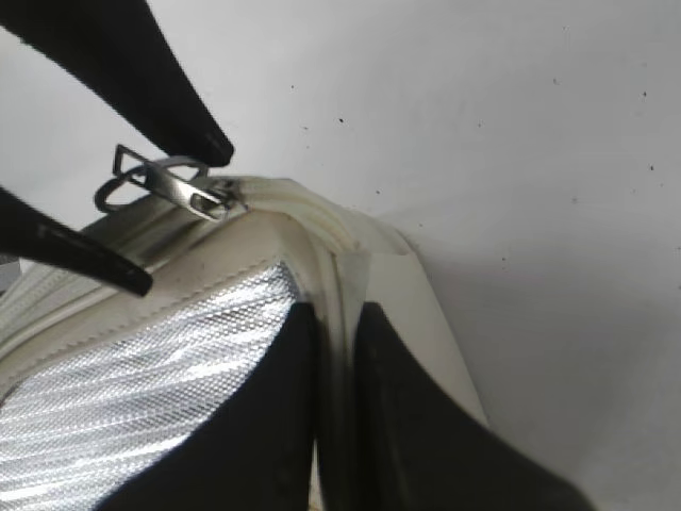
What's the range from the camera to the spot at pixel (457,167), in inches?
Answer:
9.0
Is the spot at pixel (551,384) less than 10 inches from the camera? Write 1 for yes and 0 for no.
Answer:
1
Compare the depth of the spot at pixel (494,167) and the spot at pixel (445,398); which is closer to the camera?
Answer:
spot at pixel (445,398)
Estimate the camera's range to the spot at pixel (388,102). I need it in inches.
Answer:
9.5
